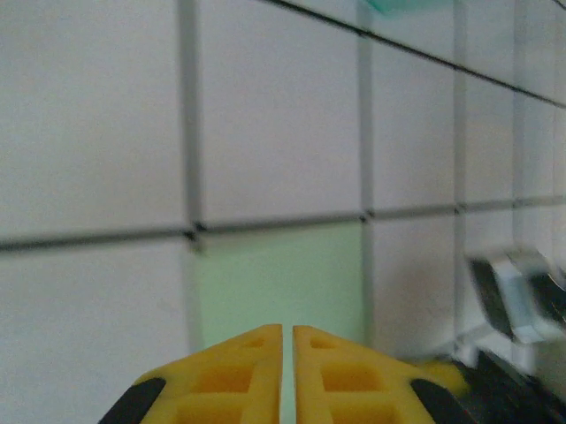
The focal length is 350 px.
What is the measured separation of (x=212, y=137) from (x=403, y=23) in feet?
0.48

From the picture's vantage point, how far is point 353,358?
71 millimetres

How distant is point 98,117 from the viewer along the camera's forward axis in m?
0.12

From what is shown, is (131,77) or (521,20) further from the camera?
(521,20)

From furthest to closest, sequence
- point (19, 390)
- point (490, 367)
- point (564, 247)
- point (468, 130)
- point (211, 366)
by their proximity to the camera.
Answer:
point (564, 247), point (468, 130), point (490, 367), point (19, 390), point (211, 366)

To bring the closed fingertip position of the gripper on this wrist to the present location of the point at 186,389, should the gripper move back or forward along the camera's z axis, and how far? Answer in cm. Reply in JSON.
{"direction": "back", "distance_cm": 3.3}

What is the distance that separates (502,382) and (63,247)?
0.668 ft

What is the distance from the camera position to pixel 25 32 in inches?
4.09

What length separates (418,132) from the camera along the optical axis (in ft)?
0.72

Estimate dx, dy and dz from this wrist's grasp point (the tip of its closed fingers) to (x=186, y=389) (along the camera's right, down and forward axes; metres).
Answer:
(-0.018, -0.004, -0.033)

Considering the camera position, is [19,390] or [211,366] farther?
[19,390]

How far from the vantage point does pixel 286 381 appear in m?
0.17

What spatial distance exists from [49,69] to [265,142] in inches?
3.20

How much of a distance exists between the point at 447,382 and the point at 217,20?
199mm

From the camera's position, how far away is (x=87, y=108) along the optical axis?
0.11 meters

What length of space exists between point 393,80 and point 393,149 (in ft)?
0.13

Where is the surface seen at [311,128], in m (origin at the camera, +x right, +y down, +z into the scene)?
(0.015, -0.041, 0.169)

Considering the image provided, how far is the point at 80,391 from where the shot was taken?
0.379ft

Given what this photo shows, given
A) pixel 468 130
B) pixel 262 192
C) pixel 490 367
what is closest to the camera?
pixel 262 192

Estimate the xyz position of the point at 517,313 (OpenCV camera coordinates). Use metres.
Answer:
(0.110, 0.046, 0.161)

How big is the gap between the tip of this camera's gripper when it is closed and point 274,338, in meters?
0.01

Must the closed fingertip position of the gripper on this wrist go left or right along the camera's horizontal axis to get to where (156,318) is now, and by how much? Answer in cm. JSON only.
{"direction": "left", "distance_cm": 4.8}

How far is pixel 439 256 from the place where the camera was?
240mm

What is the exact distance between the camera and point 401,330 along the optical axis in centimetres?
21.7

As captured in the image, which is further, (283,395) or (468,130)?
(468,130)

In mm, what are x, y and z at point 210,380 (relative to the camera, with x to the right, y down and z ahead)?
(-14, 34, 70)

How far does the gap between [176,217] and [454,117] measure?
0.21 m
